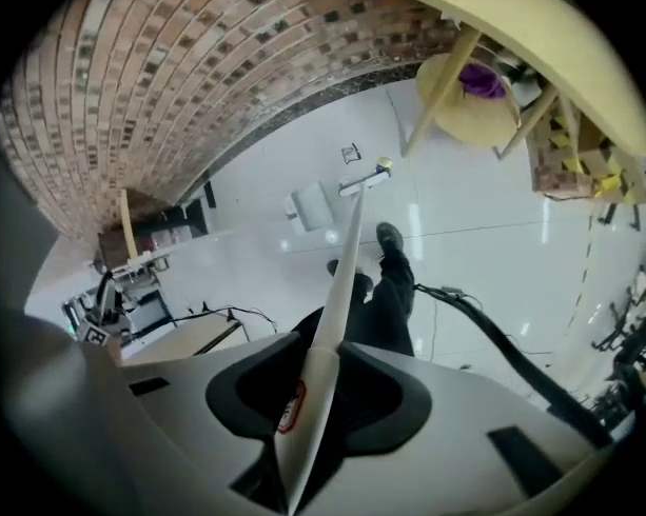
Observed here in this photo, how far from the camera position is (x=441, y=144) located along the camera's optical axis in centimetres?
52.7

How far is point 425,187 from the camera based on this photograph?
2.039 ft

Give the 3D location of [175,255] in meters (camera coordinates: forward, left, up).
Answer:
(2.024, 2.406, 0.033)

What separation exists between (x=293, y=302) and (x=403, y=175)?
41.90 inches

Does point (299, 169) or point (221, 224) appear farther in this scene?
point (221, 224)

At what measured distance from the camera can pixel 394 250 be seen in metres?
0.68

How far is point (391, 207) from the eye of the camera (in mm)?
712

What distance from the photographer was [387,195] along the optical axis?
0.70m

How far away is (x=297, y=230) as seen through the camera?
0.88m

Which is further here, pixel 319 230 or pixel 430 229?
pixel 319 230

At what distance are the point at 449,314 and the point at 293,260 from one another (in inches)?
39.25

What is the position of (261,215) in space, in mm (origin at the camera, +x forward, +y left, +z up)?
(1033, 421, 295)

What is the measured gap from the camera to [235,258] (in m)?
1.30

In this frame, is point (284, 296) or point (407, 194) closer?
point (407, 194)

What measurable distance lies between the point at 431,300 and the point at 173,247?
2519 millimetres

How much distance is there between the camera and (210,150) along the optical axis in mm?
779

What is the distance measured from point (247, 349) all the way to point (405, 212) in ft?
2.62

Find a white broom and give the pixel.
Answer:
(344,257)
